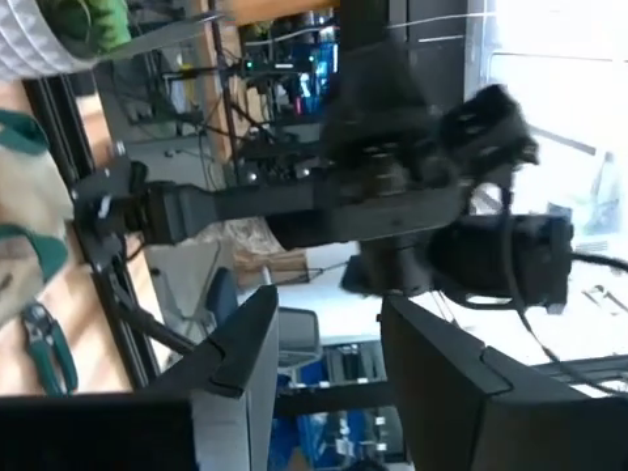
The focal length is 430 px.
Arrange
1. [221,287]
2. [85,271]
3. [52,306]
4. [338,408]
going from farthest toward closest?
[221,287]
[338,408]
[85,271]
[52,306]

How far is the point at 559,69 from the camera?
11.566ft

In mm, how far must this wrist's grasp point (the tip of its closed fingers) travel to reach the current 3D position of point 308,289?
5382

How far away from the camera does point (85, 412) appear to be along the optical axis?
3.4 cm

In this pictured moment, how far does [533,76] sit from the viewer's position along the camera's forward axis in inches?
153.80

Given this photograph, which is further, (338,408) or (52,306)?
(338,408)

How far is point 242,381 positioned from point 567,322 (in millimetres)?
4002

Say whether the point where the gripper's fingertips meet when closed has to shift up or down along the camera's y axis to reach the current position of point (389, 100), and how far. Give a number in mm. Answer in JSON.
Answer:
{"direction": "up", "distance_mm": 84}

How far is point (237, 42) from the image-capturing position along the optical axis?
2.431 metres

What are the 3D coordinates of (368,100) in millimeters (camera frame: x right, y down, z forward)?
(26, -65, 205)

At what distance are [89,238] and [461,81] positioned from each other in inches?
218.78

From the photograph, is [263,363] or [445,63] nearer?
[263,363]

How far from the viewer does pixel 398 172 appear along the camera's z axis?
0.191 meters

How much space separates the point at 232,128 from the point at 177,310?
1.719m

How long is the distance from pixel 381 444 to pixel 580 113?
15.677 feet

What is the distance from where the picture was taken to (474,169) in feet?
0.766

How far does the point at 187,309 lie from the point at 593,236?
9.839 feet

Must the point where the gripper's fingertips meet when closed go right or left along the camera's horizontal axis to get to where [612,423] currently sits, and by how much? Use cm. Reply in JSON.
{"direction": "right", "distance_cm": 1.9}

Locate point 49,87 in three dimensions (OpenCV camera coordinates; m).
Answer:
(-0.341, -0.191, 0.533)

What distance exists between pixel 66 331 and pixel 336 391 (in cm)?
43.4

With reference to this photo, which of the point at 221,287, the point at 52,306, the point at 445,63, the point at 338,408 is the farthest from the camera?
the point at 445,63

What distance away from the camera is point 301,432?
5.658 metres

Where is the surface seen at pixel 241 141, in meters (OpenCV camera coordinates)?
(-0.370, -0.474, 2.148)

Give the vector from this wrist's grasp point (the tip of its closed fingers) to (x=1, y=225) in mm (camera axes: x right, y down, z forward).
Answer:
(-204, -26, 151)

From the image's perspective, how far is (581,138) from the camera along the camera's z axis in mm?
3395

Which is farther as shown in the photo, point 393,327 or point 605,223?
point 605,223

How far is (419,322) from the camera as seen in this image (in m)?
0.084
